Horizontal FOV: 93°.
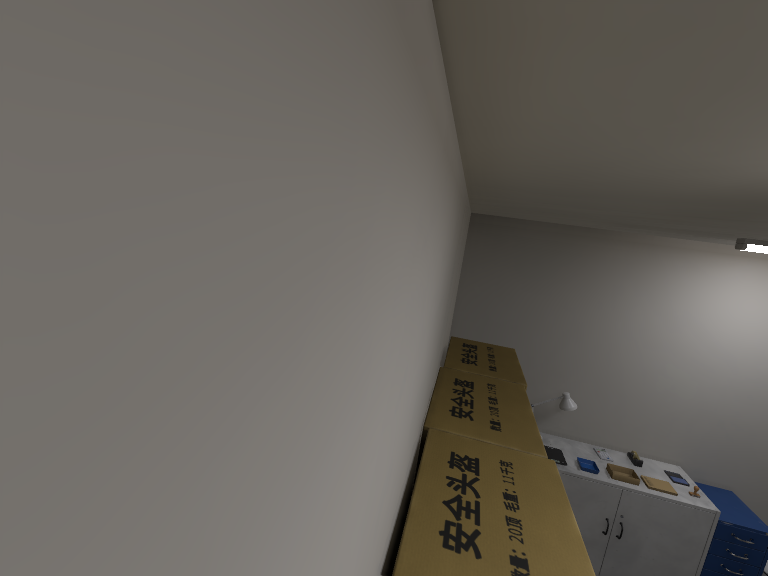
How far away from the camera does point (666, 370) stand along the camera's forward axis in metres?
2.915

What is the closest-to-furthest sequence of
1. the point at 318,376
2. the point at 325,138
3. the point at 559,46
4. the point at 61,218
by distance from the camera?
the point at 61,218
the point at 325,138
the point at 318,376
the point at 559,46

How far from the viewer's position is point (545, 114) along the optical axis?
1.927ft

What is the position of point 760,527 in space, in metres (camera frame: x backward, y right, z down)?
(-2.533, 2.615, 1.663)

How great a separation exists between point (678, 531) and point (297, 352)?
3596mm

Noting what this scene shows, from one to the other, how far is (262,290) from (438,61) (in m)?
0.401

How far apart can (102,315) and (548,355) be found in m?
3.422

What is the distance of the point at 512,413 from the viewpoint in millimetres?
1622

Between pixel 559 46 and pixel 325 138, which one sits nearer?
pixel 325 138

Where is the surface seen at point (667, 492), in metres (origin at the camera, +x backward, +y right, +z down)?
(-2.597, 2.019, 1.456)

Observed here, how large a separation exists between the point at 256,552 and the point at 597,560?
141.25 inches

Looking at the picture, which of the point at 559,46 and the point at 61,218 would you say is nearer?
the point at 61,218

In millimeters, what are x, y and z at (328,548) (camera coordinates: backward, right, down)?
(-319, -49, 228)

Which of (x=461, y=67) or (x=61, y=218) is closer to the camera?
(x=61, y=218)

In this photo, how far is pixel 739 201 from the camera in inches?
41.85

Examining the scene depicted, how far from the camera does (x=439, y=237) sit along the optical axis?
0.802m

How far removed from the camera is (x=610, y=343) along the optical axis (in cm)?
298.9

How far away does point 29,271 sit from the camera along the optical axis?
6.7 centimetres

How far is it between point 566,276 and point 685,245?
2.801 feet

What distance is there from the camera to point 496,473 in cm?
118.7

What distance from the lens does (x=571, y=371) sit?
309.0cm

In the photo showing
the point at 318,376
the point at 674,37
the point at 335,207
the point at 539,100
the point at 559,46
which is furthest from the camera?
the point at 539,100

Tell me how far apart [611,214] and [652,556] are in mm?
2563
